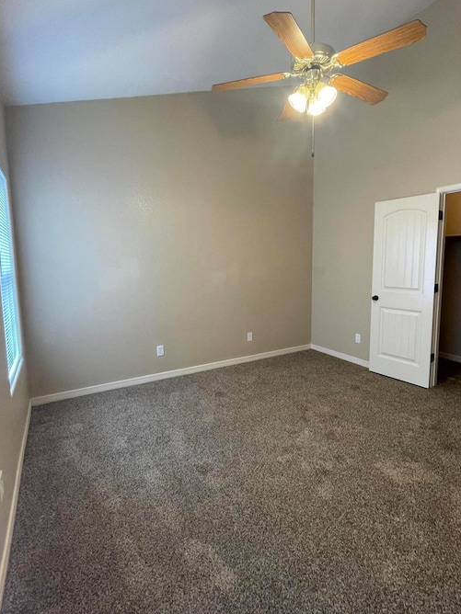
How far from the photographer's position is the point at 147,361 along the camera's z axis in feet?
12.8

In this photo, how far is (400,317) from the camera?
357cm

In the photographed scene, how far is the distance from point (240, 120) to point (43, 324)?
3.23 m

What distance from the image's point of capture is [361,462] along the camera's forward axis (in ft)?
7.40

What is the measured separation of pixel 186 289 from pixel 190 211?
93cm

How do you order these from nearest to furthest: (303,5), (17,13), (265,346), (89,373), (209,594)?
(209,594)
(17,13)
(303,5)
(89,373)
(265,346)

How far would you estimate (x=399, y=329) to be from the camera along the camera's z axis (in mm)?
3574

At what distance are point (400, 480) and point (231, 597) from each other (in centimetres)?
126

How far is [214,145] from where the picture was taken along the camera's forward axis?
3.89 meters

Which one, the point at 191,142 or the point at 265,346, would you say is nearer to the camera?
the point at 191,142

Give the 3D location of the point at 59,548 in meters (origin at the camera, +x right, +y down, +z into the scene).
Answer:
(-0.85, 1.21, 1.78)

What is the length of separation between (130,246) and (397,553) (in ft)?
11.1

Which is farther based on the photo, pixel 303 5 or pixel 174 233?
pixel 174 233

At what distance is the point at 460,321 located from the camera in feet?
13.6

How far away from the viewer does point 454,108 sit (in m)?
2.84

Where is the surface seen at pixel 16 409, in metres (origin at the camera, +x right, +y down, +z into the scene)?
(-1.55, 0.74, 2.55)

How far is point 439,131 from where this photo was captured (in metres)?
2.98

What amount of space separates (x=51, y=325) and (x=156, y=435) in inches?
63.3

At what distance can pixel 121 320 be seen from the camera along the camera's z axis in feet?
12.2

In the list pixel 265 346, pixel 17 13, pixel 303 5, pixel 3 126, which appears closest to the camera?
pixel 17 13

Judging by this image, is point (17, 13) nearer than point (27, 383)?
Yes

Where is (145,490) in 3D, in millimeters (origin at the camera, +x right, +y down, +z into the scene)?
(-522, 1151, 2164)

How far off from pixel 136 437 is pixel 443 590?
2.20m
